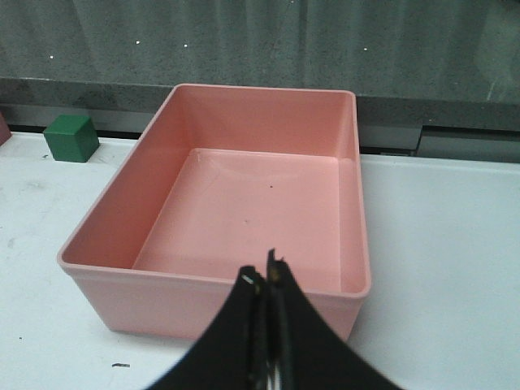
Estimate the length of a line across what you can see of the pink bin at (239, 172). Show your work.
Actual span ~ 24.0 cm
Opposite edges: (89, 211), (362, 211)
Span in the image = 362 - 89 = 273 px
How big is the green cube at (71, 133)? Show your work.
Actual span ~ 6.6 cm
Opposite edges: (71, 115), (71, 161)
Span in the image = 161 - 115 = 46 px
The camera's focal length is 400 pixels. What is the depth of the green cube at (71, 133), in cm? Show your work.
Distance from the camera = focal length * actual span / span in the image = 400 * 6.6 / 46 = 57.4 cm
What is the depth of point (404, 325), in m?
0.376
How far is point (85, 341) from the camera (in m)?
0.371
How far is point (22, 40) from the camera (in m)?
0.702
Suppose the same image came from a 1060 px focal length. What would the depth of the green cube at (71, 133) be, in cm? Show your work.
Distance from the camera = focal length * actual span / span in the image = 1060 * 6.6 / 46 = 152.1 cm
